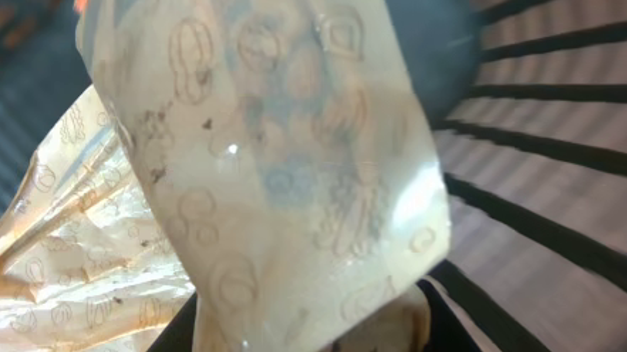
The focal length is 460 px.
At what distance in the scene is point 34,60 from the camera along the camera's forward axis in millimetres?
292

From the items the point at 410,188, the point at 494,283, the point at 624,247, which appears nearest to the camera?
the point at 410,188

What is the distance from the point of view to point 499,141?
244mm

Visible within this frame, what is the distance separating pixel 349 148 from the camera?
66mm

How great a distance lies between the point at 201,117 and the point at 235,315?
29 mm

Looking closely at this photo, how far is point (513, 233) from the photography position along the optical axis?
18.5 centimetres

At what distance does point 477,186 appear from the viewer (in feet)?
0.75

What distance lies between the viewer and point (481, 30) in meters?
0.31

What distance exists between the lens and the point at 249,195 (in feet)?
0.21

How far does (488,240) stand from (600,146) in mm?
57

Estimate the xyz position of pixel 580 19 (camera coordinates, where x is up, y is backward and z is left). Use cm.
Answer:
(7.7, -22.8, -13.1)

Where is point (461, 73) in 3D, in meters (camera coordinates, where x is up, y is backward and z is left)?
(0.070, -0.316, -0.100)

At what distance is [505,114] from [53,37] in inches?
11.23

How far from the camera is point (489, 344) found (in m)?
0.15

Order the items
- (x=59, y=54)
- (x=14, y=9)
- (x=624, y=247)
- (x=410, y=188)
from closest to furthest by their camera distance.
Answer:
(x=410, y=188), (x=624, y=247), (x=14, y=9), (x=59, y=54)

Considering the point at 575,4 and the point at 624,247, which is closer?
the point at 624,247

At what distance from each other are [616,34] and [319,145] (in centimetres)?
20.5

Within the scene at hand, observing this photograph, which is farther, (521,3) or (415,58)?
(415,58)

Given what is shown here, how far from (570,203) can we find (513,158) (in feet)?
0.17

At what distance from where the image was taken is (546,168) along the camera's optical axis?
200mm

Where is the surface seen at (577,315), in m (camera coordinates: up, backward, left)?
(-0.040, -0.139, -0.076)

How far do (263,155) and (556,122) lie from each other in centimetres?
19.7

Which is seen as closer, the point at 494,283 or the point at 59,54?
the point at 494,283
